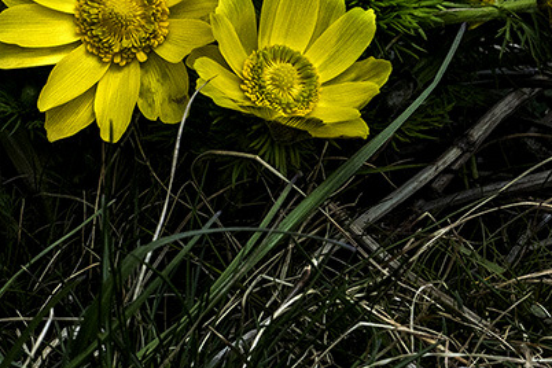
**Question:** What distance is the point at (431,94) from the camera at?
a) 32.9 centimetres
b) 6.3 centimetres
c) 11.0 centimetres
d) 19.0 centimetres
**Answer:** a

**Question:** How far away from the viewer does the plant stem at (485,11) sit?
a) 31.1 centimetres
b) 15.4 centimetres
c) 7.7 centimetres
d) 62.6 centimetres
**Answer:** a

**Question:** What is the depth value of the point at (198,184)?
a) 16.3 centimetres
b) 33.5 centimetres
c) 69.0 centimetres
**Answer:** b

